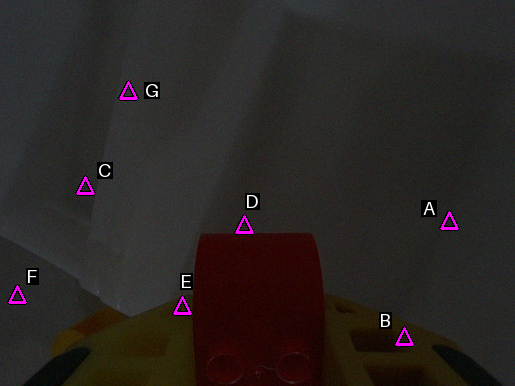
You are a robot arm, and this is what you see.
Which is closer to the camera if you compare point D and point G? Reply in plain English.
That's point G.
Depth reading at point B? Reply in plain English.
The depth is 66 millimeters.
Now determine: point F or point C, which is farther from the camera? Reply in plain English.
It would be point F.
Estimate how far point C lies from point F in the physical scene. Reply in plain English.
Estimated: 121 millimeters.
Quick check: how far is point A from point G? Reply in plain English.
I get 139 millimeters.
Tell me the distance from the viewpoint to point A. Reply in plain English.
Approximately 138 millimeters.
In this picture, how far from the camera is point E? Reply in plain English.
Somewhere near 83 millimeters.
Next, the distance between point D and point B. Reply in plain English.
Roughly 114 millimeters.
